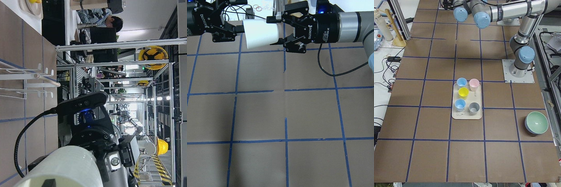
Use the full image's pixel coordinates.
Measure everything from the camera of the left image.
What is the lateral distance, with direction, from the gripper tips to the cup at [74, 178]?
(A) left by 0.03 m
(B) right by 0.03 m
=> A
